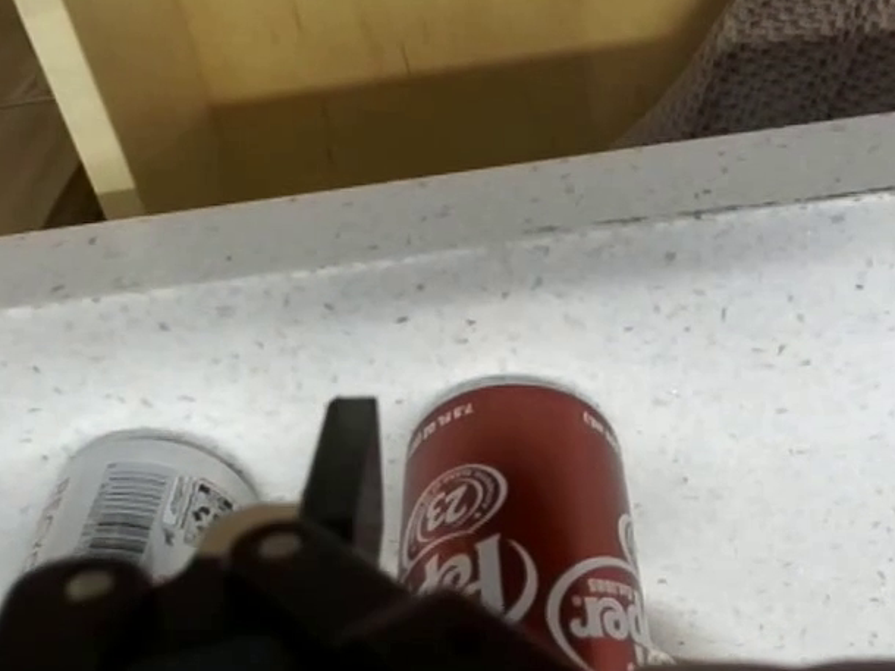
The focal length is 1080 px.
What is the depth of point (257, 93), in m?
0.39
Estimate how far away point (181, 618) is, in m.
0.11
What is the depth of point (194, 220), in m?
0.27
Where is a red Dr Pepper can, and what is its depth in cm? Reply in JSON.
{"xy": [520, 524], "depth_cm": 23.1}
